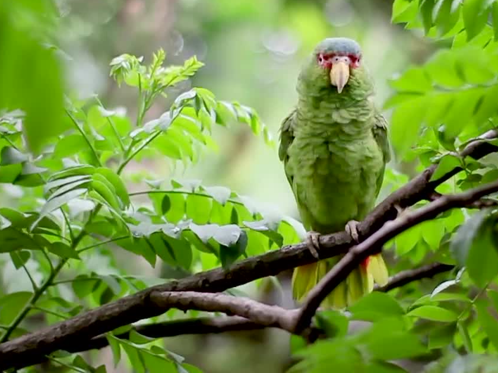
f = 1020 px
Any idea how far the leafy branch @ x=230, y=274 is from the thick brown branch @ x=240, y=321?
A. 17.9 cm B. 12.3 cm C. 8.4 cm D. 26.0 cm
C
From where this photo was taken, how far away is the leafy branch @ x=230, y=274?
A. 88.5 cm B. 25.0 cm C. 166.7 cm D. 47.0 cm
A
